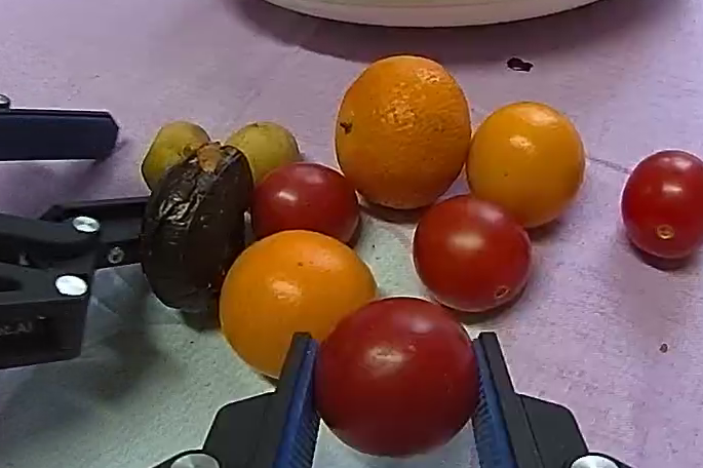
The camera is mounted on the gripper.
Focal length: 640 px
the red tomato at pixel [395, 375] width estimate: 1 in
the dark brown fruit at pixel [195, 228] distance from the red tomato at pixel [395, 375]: 3 in
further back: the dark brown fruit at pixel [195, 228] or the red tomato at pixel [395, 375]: the dark brown fruit
